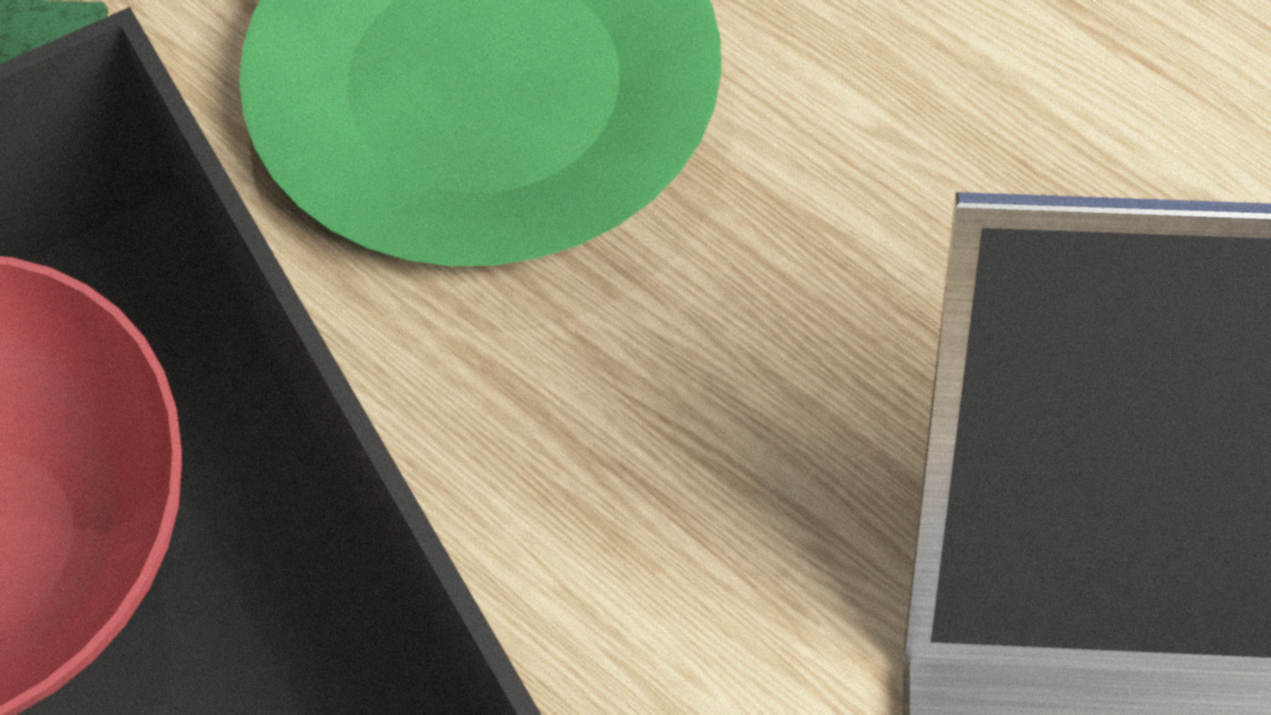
Looking through the camera, point [1034, 557] is about 0.842 m away.
Going straight from point [1200, 574] to point [1006, 386] covers 0.120 m.
The camera's distance to point [647, 343] comes out to 0.965 m.
